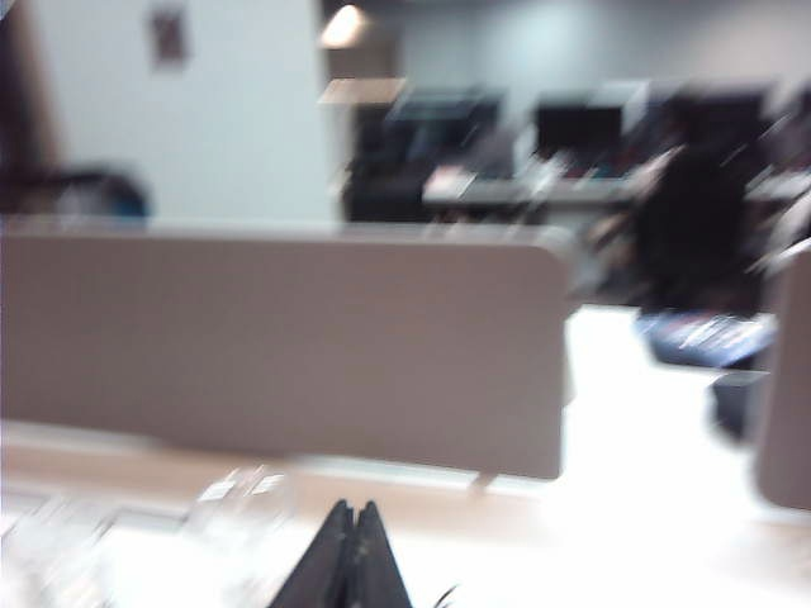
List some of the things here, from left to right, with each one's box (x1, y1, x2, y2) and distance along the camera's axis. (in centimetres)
- white desk: [3, 308, 811, 608], 71.1 cm
- gray desk divider panel: [3, 223, 568, 478], 65.6 cm
- clear plastic cup: [3, 498, 114, 608], 65.2 cm
- clear plastic cup: [184, 466, 295, 608], 49.1 cm
- ceiling light: [321, 4, 367, 48], 428.9 cm
- black office chair: [343, 166, 433, 223], 308.0 cm
- black computer monitor: [386, 91, 501, 156], 391.3 cm
- white desk: [423, 172, 811, 208], 370.7 cm
- black computer monitor: [536, 105, 622, 149], 376.3 cm
- black office chair: [634, 146, 746, 308], 276.4 cm
- black computer monitor: [694, 90, 767, 146], 272.0 cm

